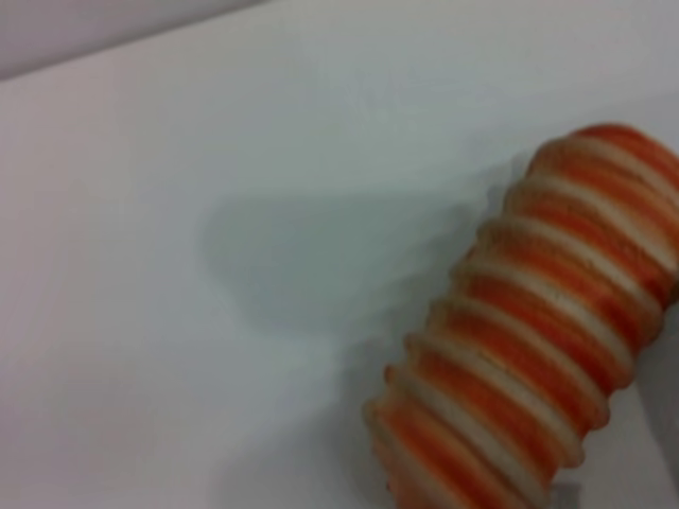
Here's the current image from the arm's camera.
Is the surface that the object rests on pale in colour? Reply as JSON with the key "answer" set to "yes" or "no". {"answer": "yes"}
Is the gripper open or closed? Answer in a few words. Can't tell, gripper not clearly visible
From where this photo was taken, how far away is the spot at (530, 339)? [cm] 17.2 cm
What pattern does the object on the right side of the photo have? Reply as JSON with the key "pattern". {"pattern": "stripes"}
